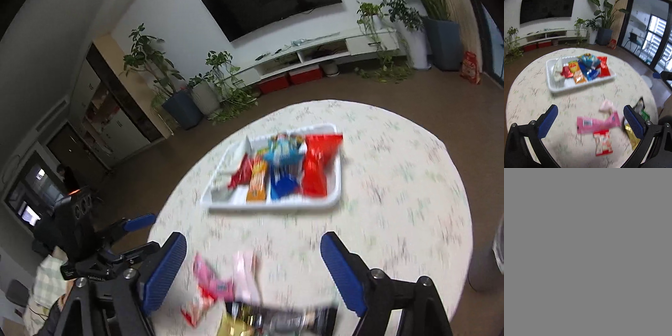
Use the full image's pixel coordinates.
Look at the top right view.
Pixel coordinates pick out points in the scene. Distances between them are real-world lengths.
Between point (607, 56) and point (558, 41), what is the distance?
5.775ft

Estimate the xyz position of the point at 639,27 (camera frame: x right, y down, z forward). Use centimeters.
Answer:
(181.0, -198.7, 184.0)

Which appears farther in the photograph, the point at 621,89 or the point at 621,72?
the point at 621,72

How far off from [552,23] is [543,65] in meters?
1.825

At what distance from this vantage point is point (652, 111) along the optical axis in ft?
0.816

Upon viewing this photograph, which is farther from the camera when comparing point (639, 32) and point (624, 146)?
point (639, 32)

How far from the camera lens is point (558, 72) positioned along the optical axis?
11.31 inches

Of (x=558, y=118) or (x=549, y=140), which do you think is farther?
(x=558, y=118)

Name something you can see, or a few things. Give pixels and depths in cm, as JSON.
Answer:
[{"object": "white tray", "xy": [550, 82], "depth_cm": 25.4}, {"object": "pink packet", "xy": [598, 123], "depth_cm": 19.4}, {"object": "floral cloth", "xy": [528, 93], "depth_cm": 23.4}, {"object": "red-and-white packet", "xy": [603, 144], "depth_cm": 16.5}]

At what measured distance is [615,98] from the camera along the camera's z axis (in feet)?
0.928

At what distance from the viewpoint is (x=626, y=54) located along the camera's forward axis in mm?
1994

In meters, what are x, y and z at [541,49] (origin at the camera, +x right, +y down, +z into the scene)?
(-1.040, -0.756, 1.454)

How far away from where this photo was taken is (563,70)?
0.325m

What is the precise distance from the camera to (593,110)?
0.785 ft

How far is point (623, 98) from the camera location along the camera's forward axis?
28.6cm

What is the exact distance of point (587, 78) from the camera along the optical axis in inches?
12.92

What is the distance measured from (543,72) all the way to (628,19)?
276.5 cm

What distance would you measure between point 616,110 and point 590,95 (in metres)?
0.104
